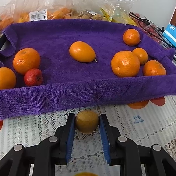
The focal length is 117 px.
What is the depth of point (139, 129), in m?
0.130
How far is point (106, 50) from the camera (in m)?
0.224
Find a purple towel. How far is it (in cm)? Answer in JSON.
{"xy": [70, 92], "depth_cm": 11.3}
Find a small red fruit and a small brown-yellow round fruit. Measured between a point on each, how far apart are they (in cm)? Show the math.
Small red fruit: pixel (33, 77), depth ~ 12.8 cm
Small brown-yellow round fruit: pixel (87, 121), depth ~ 10.9 cm
Gap across the image ~ 7.7 cm
Depth gap = 12.8 - 10.9 = 1.9 cm
Distance = sqrt(gap across the image**2 + depth gap**2) = sqrt(7.7**2 + 1.9**2) = 7.9 cm
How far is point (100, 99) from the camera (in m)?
0.132
